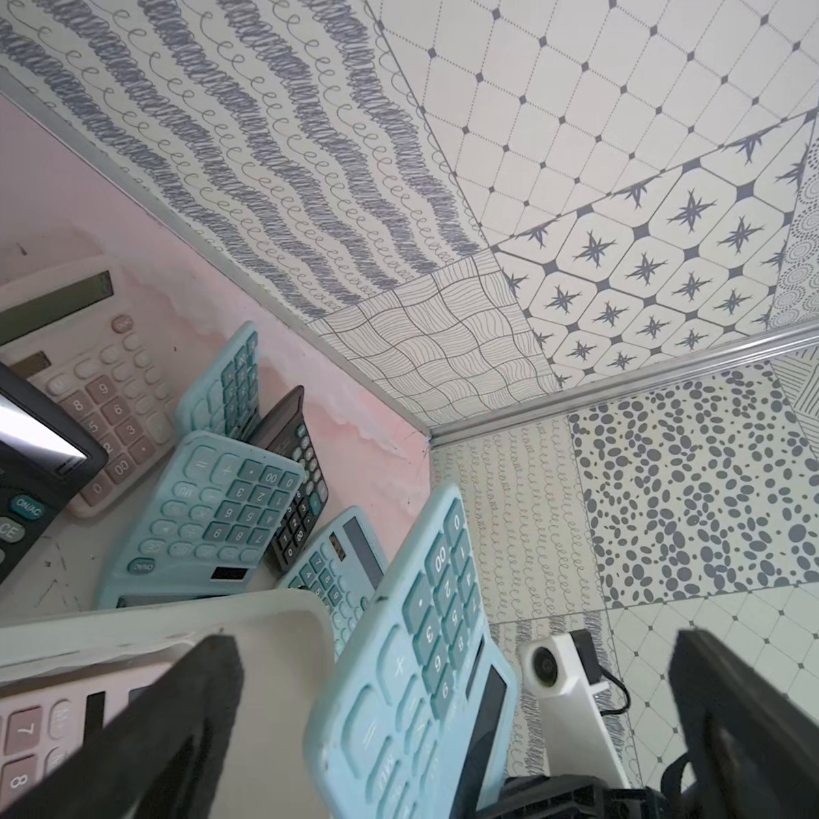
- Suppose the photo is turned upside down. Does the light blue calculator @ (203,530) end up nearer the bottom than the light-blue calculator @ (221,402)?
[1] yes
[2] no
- [2] no
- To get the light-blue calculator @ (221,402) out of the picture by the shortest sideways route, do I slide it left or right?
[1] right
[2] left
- [2] left
